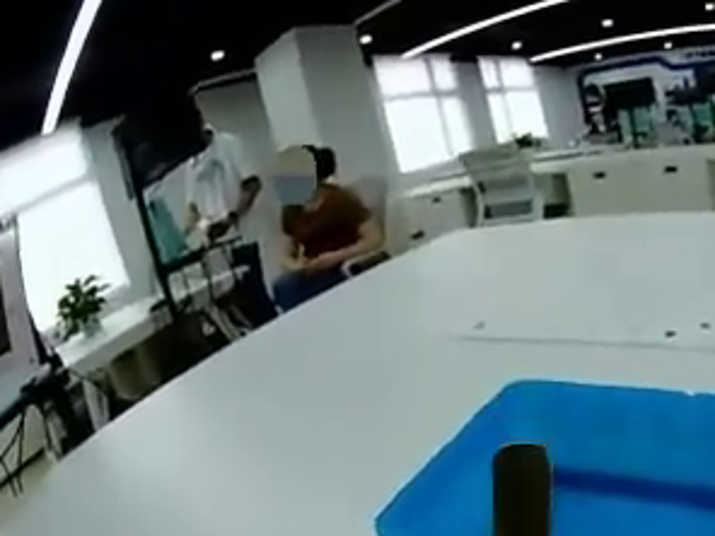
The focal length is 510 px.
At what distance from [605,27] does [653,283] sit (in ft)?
17.302

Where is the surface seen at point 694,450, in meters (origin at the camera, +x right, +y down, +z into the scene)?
(0.152, 0.079, 0.184)

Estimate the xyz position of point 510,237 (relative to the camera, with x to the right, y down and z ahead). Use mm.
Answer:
(274, -59, 903)

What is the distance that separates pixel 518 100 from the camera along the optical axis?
500.4cm

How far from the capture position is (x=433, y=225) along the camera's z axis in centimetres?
323.0

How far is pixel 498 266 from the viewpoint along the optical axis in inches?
28.31

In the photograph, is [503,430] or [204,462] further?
[204,462]

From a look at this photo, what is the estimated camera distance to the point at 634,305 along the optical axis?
432mm

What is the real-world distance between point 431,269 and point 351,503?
1.930ft

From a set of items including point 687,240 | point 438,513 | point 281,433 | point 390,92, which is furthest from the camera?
point 390,92

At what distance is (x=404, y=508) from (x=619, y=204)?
251.5 cm

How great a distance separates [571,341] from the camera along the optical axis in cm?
40.1

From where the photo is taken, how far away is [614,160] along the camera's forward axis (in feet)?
7.507

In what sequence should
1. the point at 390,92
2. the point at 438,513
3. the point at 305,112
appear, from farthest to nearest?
the point at 390,92, the point at 305,112, the point at 438,513

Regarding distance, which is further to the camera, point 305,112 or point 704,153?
point 305,112

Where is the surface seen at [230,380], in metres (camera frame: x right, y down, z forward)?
(-0.168, 0.134, 0.640)

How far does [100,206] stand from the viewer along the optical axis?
3.641 m

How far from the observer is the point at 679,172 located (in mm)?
2028

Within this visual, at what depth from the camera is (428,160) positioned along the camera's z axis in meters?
5.045

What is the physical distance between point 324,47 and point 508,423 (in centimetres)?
406.3

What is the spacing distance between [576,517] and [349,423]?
222mm

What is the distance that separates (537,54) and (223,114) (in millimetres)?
3264

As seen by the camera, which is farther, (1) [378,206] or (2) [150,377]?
(2) [150,377]
